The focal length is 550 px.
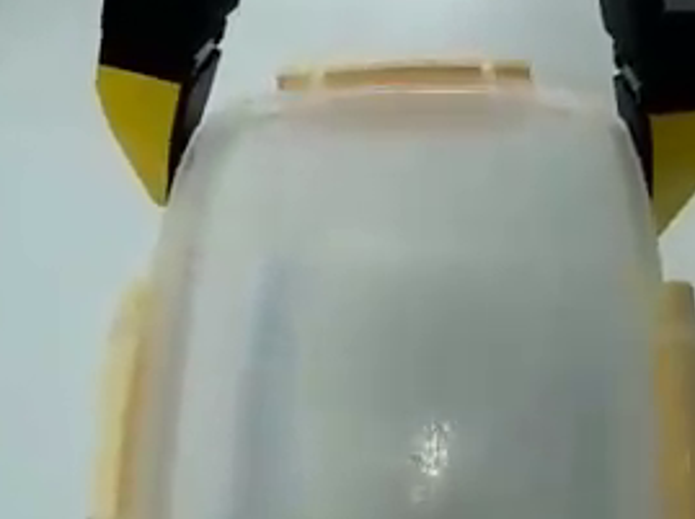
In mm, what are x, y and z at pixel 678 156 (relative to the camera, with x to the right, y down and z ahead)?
(70, -26, 103)

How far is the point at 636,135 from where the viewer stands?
0.348ft

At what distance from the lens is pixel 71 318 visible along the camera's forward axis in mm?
204

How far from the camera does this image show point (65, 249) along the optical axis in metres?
0.222

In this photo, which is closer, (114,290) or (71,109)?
(114,290)

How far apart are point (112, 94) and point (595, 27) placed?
22.4cm

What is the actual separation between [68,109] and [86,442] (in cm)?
18.9

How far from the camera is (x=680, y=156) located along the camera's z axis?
103 millimetres

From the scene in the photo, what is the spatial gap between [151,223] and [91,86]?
12.3 cm

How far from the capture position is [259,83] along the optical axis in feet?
0.803

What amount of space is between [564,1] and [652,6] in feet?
0.633

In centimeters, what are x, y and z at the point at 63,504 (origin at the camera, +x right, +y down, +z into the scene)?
(-10.8, 8.3, 16.8)

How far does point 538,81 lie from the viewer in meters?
0.220

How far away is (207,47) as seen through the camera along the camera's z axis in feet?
0.360

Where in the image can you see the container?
(401, 486)

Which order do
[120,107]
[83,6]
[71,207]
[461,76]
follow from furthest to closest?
[83,6] → [71,207] → [461,76] → [120,107]

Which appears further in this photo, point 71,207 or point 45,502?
point 71,207

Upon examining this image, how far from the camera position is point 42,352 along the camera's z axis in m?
0.200
